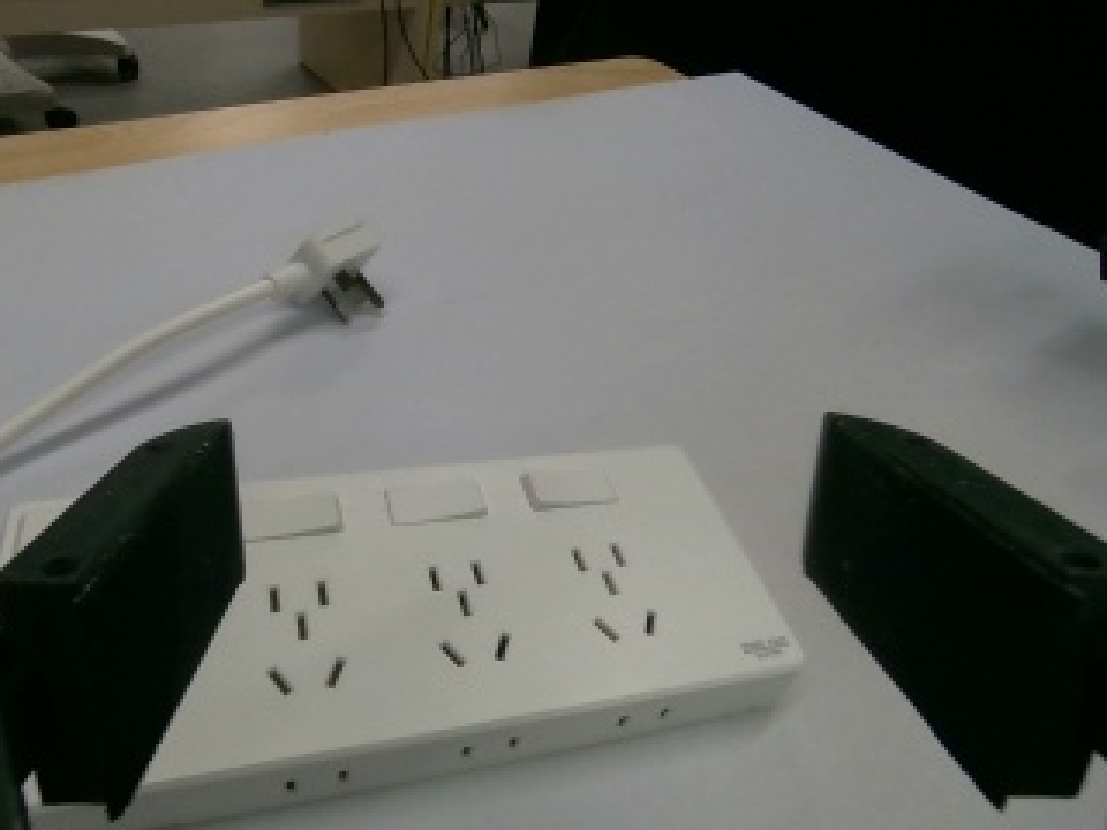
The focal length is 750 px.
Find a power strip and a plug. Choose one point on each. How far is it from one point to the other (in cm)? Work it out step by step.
Power strip: at (492, 613), depth: about 20.5 cm
Plug: at (319, 271), depth: about 30.5 cm
Gap across the image: about 12.9 cm
Depth gap = 30.5 - 20.5 = 10.0 cm
Distance = sqrt(gap across the image^2 + depth gap^2) = sqrt(12.9^2 + 10.0^2) = 16.3 cm
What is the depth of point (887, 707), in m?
0.23
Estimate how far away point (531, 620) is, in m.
0.20
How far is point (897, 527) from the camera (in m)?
0.08
